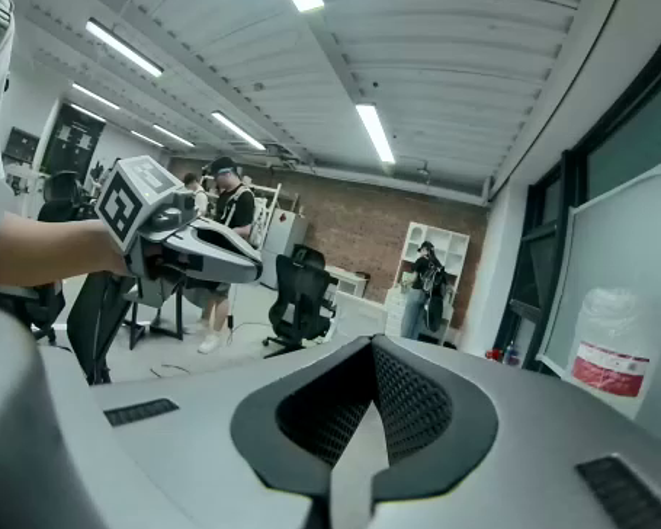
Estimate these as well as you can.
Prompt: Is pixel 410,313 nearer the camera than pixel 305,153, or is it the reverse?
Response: Pixel 410,313.

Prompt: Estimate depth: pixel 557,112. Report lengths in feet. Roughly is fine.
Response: 3 ft.

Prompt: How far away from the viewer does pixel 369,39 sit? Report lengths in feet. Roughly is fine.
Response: 4 ft.

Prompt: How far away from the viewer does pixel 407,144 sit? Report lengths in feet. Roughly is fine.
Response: 9 ft.

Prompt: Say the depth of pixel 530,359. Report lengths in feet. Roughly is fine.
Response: 4 ft.

